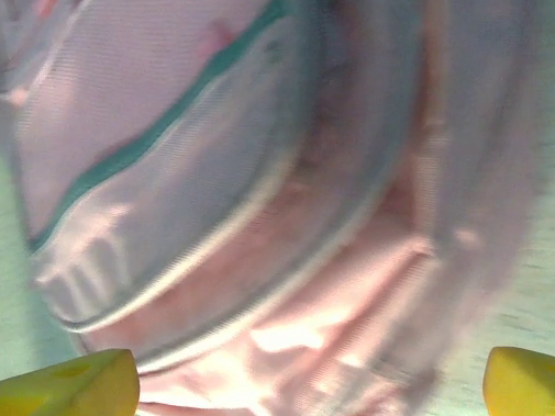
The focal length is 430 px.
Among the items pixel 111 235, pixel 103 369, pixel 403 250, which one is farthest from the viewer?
pixel 111 235

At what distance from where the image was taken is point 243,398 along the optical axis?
7.33 inches

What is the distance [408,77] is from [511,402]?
0.106 meters

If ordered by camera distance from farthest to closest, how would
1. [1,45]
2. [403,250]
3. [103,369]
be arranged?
1. [1,45]
2. [403,250]
3. [103,369]

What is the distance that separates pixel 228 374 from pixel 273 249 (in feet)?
0.216

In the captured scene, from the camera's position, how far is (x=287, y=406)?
18.1cm

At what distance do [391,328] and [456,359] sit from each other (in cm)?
7.7

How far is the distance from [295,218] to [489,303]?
0.394ft

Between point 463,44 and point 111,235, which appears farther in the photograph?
point 111,235

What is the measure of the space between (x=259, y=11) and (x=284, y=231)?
76 millimetres

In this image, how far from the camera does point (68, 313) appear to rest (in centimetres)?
21.5

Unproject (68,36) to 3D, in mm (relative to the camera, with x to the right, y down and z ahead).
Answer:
(-108, -89, 229)

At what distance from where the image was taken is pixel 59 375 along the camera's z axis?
0.079 metres

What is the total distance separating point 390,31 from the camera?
14.6cm

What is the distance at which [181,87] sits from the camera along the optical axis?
0.174 m

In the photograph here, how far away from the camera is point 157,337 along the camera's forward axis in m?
0.188

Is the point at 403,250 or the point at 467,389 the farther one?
the point at 467,389

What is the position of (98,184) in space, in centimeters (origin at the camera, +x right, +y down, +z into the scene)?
(-8.2, -1.1, 20.2)

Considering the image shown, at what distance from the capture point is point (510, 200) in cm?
19.6

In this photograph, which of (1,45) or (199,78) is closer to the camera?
(199,78)

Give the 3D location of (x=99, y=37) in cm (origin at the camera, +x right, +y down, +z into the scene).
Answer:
(-8.5, -8.2, 21.2)

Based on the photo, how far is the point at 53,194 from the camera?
0.243 meters

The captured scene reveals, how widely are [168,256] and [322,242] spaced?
0.210ft
